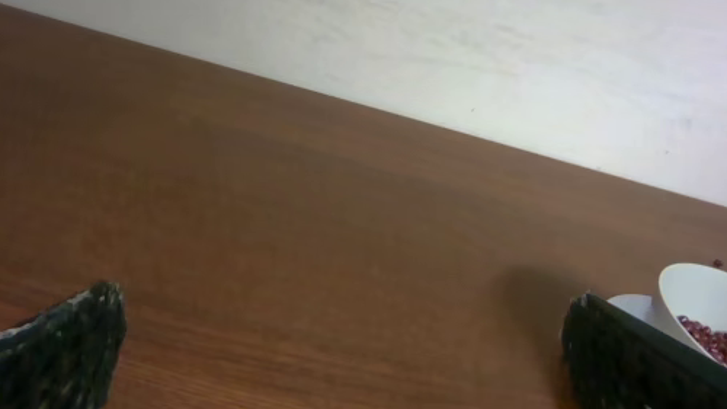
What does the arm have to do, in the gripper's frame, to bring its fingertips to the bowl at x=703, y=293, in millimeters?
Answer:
right by 244 mm, down by 161 mm, forward by 178 mm
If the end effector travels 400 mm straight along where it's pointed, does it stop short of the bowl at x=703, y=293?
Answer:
no
